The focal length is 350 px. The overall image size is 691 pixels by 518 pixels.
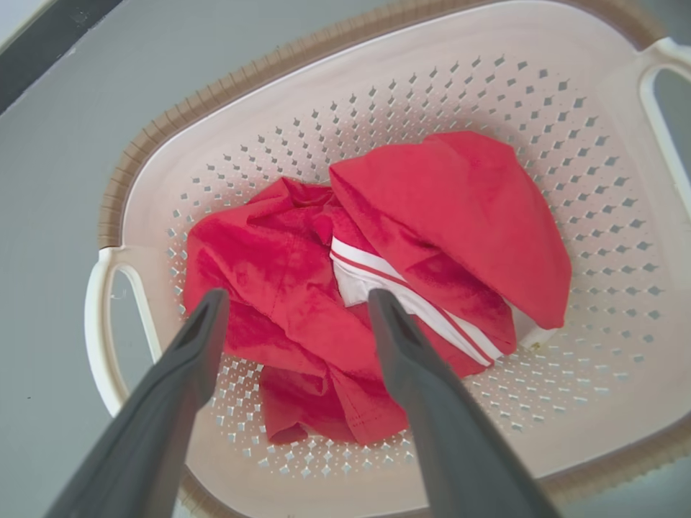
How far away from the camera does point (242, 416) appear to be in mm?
217

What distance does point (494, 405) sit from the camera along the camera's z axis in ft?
0.762

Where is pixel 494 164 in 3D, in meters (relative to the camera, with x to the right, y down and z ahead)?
(0.085, -0.055, 0.211)

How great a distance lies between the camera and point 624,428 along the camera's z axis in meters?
0.176

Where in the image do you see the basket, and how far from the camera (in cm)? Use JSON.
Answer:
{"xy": [424, 80], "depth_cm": 19.3}

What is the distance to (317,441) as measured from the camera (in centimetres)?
22.8

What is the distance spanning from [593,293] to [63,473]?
1.547 ft

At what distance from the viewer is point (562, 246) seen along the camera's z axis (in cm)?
21.8

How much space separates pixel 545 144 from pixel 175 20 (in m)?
0.349

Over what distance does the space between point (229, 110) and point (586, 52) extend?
17.3 cm

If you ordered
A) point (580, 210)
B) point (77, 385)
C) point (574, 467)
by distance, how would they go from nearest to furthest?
point (574, 467), point (580, 210), point (77, 385)

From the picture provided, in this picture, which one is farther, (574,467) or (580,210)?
(580,210)

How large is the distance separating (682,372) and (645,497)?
24.3 cm

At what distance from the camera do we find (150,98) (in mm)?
321

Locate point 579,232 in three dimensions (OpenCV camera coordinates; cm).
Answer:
(13.4, -1.6, 21.4)

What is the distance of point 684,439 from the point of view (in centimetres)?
15.5

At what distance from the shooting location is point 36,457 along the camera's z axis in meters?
0.316

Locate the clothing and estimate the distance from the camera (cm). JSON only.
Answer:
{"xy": [459, 208], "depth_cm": 19.7}

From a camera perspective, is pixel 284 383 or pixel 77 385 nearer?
pixel 284 383
